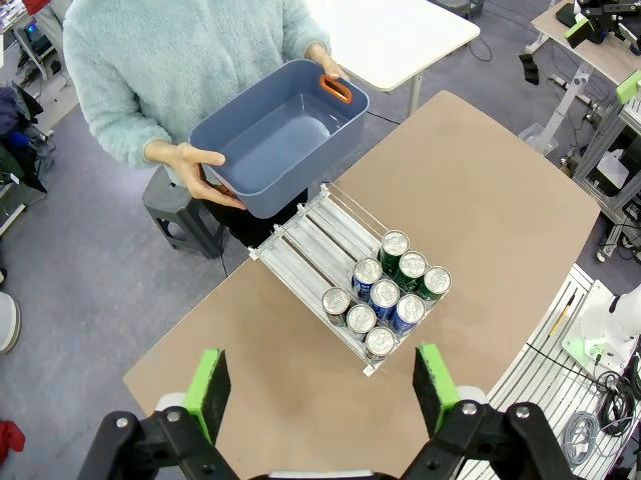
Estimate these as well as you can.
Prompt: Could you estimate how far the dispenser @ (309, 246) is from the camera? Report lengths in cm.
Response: ~81.5 cm.

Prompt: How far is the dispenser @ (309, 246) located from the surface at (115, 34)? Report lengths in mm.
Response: ~595 mm.

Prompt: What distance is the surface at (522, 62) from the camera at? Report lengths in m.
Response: ~2.284 m.

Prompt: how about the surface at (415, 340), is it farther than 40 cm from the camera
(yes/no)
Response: Yes.

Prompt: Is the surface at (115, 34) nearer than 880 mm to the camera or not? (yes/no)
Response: Yes.

